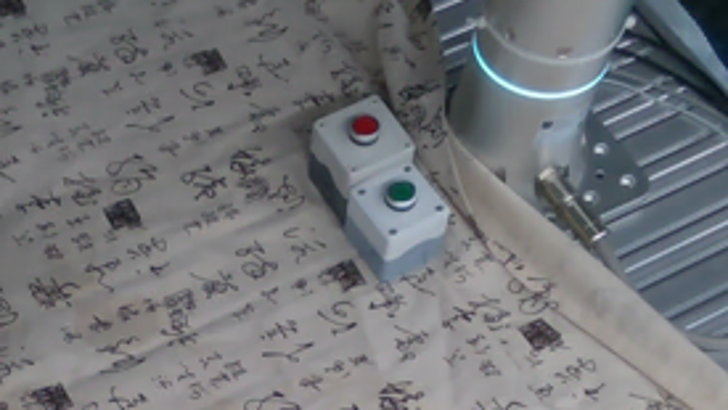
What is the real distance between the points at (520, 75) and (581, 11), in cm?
8.8
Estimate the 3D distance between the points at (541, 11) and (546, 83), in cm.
8.1
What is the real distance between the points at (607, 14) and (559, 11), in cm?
4.2
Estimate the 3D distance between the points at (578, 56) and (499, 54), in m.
0.068
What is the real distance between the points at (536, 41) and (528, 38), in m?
0.007
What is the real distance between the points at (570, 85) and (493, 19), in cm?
9.2
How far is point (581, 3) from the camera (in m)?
0.985
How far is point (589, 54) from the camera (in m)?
1.041
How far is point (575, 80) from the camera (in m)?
1.071
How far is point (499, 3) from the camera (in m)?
1.035
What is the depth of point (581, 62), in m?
1.048
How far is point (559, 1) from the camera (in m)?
0.986
